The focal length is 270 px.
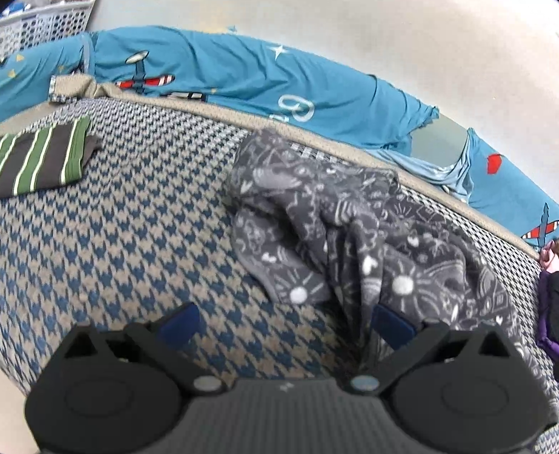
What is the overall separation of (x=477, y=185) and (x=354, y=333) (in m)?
0.528

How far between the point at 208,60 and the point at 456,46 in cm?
56.0

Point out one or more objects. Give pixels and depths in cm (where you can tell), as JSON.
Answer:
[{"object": "striped green-and-grey garment", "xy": [40, 160]}, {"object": "grey fleece garment", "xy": [355, 242], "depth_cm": 21.4}, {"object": "rumpled grey garment", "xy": [355, 224], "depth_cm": 21.9}, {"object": "houndstooth bed cover", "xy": [119, 253], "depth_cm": 22.8}]

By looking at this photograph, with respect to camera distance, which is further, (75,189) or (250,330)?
(75,189)

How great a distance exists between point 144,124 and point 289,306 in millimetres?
409

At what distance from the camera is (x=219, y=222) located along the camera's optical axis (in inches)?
11.85

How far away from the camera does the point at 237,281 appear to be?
9.79 inches

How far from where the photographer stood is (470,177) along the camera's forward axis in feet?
1.569

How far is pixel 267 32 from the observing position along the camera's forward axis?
1.633ft

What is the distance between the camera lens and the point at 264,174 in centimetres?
24.1

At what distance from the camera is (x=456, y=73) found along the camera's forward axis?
17.62 inches

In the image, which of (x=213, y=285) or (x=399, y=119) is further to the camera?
(x=399, y=119)

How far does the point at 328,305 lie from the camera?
25.1 centimetres

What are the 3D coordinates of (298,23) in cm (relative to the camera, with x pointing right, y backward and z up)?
(3.8, -47.3, 46.2)

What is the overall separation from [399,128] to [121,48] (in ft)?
2.217

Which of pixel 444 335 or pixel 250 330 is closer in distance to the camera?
pixel 444 335

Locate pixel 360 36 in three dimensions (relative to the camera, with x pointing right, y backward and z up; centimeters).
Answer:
(17.5, -46.3, 42.9)

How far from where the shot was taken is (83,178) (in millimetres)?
288
